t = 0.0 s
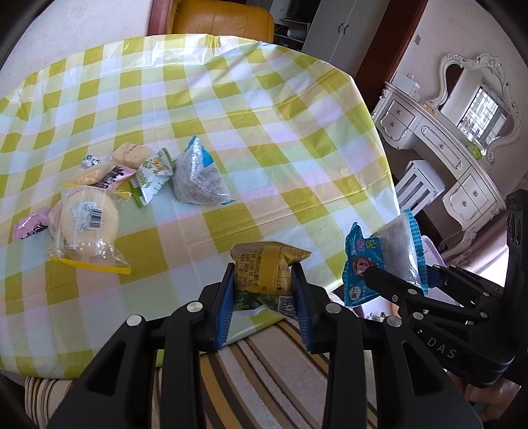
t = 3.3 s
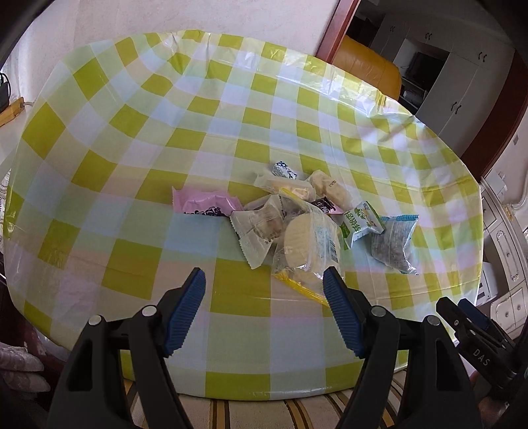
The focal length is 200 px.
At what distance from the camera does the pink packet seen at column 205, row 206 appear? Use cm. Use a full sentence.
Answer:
The pink packet seen at column 205, row 206 appears at a camera distance of 20.3 cm.
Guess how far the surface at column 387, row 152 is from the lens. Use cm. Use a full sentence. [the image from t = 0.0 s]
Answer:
The camera sees the surface at column 387, row 152 at a depth of 157.5 cm.
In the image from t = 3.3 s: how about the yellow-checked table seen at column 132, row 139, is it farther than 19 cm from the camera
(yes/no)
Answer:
Yes
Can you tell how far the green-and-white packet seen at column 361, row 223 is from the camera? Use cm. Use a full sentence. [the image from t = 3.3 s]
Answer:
The distance from the camera to the green-and-white packet seen at column 361, row 223 comes out to 24.3 cm.
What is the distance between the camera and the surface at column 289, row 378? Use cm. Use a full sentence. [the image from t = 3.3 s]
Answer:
By my estimate, the surface at column 289, row 378 is 14.3 cm from the camera.
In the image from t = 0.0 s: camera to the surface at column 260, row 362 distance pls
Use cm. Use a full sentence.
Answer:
The camera sees the surface at column 260, row 362 at a depth of 13.6 cm.
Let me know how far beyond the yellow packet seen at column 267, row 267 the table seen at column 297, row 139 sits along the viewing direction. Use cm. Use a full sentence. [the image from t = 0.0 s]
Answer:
The table seen at column 297, row 139 is farther from the camera than the yellow packet seen at column 267, row 267 by 27.3 cm.
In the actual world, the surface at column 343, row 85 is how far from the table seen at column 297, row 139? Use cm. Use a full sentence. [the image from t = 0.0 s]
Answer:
A string stretched from the surface at column 343, row 85 to the table seen at column 297, row 139 would measure 16.1 cm.
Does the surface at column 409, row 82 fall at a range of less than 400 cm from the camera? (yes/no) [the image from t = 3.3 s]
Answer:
Yes
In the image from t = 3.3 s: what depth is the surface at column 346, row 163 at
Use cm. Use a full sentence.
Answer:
Along the camera's viewing axis, the surface at column 346, row 163 is 38.5 cm out.
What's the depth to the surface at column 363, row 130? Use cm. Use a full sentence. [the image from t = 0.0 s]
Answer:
In camera coordinates, the surface at column 363, row 130 has a depth of 32.9 cm.
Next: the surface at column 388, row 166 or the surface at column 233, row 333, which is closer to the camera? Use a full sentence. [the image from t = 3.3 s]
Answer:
Between the surface at column 233, row 333 and the surface at column 388, row 166, the nearer to the camera turns out to be the surface at column 233, row 333.
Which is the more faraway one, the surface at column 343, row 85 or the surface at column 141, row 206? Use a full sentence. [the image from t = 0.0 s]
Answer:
When the surface at column 343, row 85 and the surface at column 141, row 206 are compared by camera distance, the farther is the surface at column 343, row 85.
